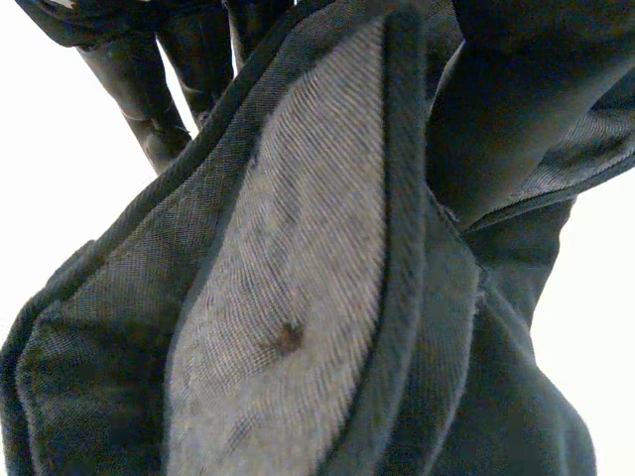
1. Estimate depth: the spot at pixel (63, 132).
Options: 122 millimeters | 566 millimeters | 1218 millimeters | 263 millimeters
566 millimeters
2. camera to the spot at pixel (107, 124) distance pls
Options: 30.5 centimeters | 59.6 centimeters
59.6 centimeters
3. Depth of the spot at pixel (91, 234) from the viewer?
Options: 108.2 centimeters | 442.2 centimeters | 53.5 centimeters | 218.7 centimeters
53.5 centimeters
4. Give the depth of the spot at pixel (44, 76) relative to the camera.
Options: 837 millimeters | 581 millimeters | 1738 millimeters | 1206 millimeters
581 millimeters
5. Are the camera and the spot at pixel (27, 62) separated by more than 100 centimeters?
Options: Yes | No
No
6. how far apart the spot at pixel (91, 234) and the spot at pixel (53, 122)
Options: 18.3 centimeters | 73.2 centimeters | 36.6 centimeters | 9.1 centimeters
18.3 centimeters
